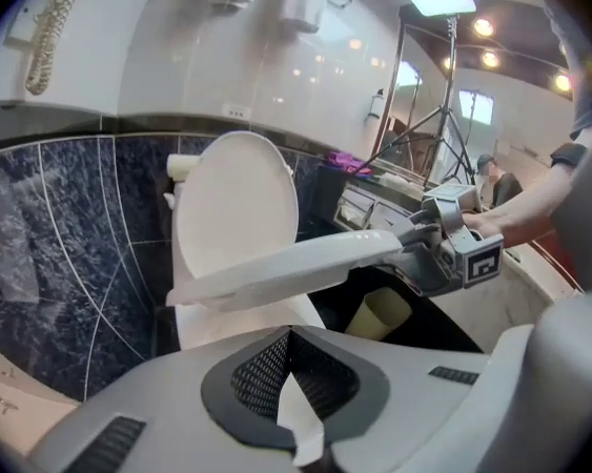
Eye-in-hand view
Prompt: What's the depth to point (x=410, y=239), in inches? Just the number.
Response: 7.5

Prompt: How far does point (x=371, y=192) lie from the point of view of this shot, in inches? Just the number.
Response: 20.6

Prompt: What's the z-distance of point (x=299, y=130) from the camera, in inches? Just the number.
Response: 23.5

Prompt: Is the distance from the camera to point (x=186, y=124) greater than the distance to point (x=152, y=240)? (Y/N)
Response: N

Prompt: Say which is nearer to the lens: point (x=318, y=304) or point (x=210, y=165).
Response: point (x=210, y=165)

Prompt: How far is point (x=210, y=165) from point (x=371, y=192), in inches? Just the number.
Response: 19.8

